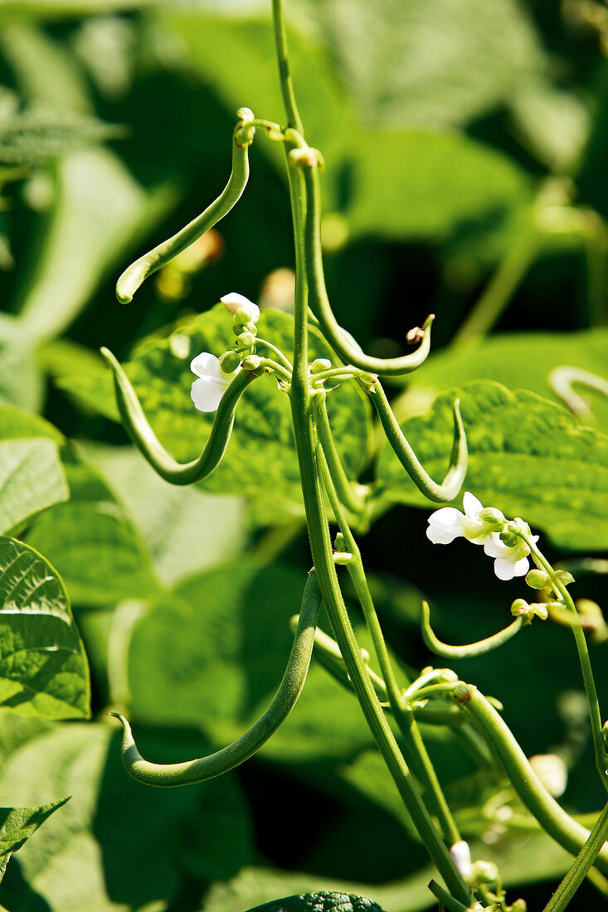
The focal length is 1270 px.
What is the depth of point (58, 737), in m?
0.387
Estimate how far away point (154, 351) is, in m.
0.366
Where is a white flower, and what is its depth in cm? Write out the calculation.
Position in the image: (461, 522)
Edge pixels: (427, 528), (503, 518)
Apparent span = √((503 − 427)² + (528 − 518)²) = 77 px
True span ≈ 1.8 cm
Depth = focal length × true span ÷ apparent span = 1270 × 1.8 ÷ 77 = 29.7 cm
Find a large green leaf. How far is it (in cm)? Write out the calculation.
Position in the image: (255, 411)
Edge pixels: (66, 379), (362, 455)
Apparent span = √((362 − 66)² + (455 − 379)²) = 306 px
True span ≈ 8.9 cm
Depth = focal length × true span ÷ apparent span = 1270 × 8.9 ÷ 306 = 36.9 cm
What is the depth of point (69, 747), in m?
0.386
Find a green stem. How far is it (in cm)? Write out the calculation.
Position in the image: (386, 668)
Edge pixels: (317, 409), (448, 844)
Apparent span = √((448 − 317)² + (844 − 409)²) = 454 px
True span ≈ 10.8 cm
Depth = focal length × true span ÷ apparent span = 1270 × 10.8 ÷ 454 = 30.2 cm
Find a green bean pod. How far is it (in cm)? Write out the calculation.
Position in the image: (254, 732)
Edge pixels: (159, 785), (319, 604)
Apparent span = √((319 − 159)² + (785 − 604)²) = 242 px
True span ≈ 5.3 cm
Depth = focal length × true span ÷ apparent span = 1270 × 5.3 ÷ 242 = 27.8 cm
